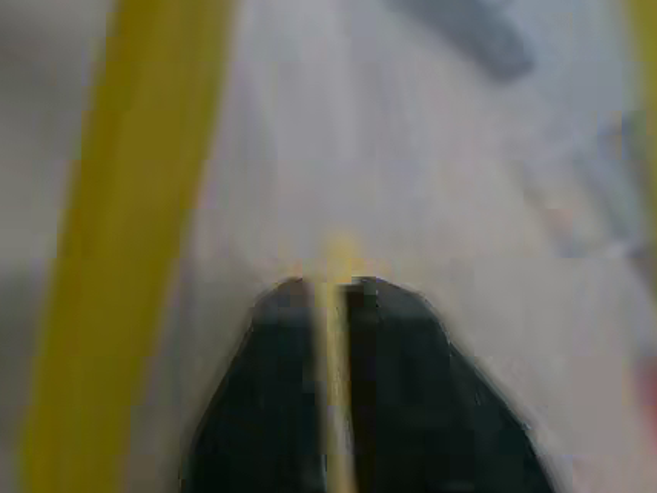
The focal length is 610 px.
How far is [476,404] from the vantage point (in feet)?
0.226

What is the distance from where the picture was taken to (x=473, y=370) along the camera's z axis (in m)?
0.074

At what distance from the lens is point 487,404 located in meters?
0.069

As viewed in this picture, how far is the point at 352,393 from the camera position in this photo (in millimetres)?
73

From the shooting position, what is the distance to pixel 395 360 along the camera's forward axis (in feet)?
0.237

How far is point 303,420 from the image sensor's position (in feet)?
0.211
